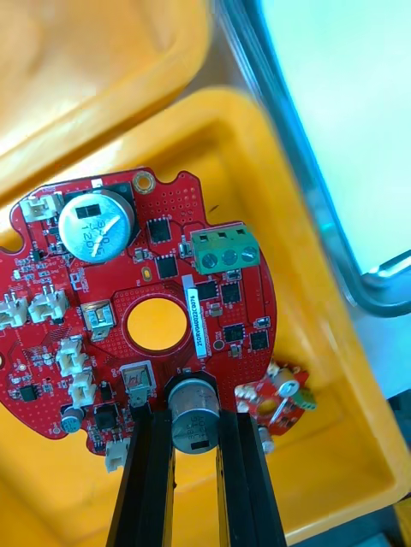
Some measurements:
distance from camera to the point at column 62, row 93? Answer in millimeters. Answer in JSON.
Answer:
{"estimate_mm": 206}
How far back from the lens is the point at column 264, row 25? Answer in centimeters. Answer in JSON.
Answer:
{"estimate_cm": 19.8}
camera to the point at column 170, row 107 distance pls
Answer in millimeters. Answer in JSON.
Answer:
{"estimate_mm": 152}
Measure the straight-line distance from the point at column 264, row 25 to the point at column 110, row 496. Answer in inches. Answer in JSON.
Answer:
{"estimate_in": 15.5}
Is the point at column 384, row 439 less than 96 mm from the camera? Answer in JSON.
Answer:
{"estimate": false}
